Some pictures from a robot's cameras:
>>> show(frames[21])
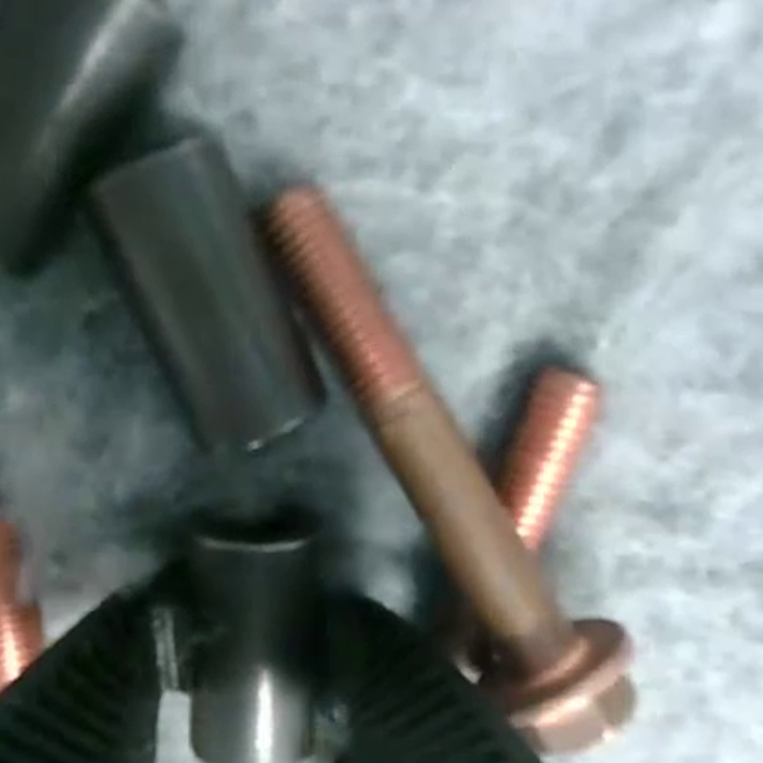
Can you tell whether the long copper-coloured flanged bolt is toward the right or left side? Right.
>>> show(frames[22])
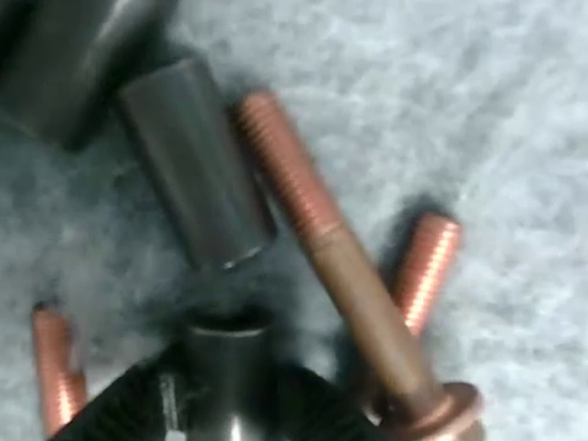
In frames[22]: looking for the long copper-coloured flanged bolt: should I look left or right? Right.
